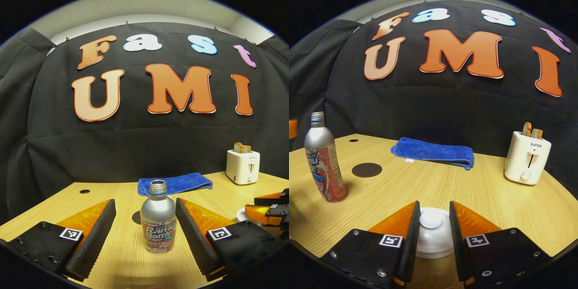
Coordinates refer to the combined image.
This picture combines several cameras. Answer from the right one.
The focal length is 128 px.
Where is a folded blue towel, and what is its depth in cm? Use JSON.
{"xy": [433, 152], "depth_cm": 52.5}
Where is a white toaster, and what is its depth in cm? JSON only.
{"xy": [527, 157], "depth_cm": 29.5}
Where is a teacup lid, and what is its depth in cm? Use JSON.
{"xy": [432, 233], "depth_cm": 10.4}
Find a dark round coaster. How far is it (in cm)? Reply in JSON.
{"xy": [367, 169], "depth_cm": 36.8}
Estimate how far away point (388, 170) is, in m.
0.380
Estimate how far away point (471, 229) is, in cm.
8.2
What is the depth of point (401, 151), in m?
0.515
